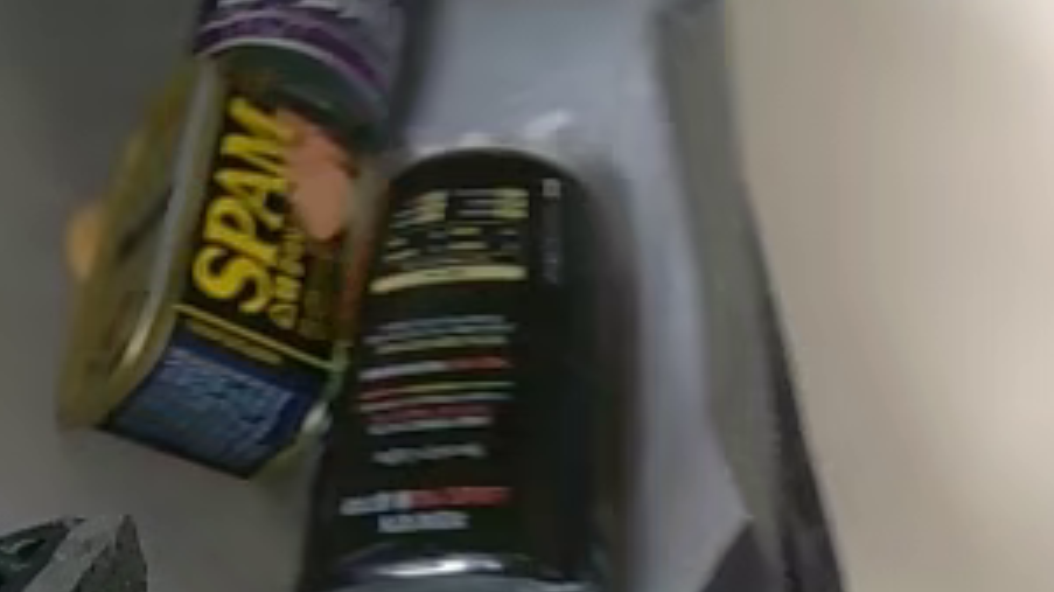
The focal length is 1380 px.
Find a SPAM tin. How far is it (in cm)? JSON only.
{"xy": [222, 250], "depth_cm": 33.2}
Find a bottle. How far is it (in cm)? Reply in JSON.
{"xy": [456, 590], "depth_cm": 28.2}
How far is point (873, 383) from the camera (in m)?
0.369
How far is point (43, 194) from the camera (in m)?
0.398
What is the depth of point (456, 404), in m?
0.301
